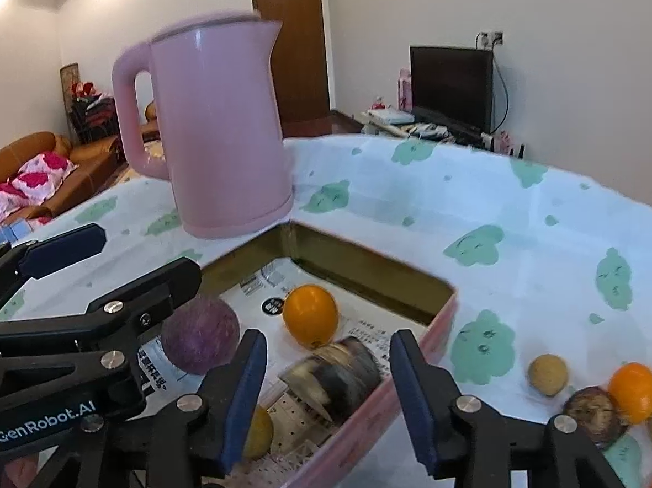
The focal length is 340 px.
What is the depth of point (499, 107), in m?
1.490
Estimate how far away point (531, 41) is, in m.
1.128
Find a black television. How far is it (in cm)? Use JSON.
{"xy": [452, 81], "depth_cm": 162.1}
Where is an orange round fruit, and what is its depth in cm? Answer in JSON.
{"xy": [311, 315], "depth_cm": 20.5}
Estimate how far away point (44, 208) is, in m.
1.603
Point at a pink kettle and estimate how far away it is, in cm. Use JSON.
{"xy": [225, 163], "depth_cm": 31.4}
